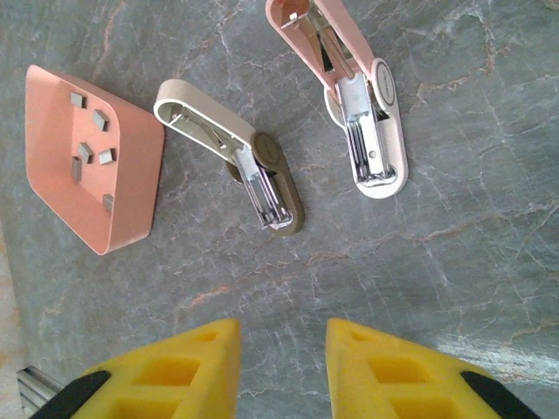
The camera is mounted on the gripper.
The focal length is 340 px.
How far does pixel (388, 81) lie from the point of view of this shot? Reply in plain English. Roughly 16.2 centimeters.
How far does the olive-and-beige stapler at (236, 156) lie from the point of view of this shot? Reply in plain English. Roughly 21.0 centimeters.
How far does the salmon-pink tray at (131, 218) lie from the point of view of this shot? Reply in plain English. Roughly 28.9 centimeters.
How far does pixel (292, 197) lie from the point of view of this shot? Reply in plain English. Roughly 20.8 centimeters.
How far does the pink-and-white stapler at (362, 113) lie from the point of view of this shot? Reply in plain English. Roughly 16.5 centimeters.
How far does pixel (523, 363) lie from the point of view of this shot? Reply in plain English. Roughly 15.4 centimeters.
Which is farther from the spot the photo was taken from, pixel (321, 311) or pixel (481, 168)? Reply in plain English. Pixel (321, 311) is more distant.
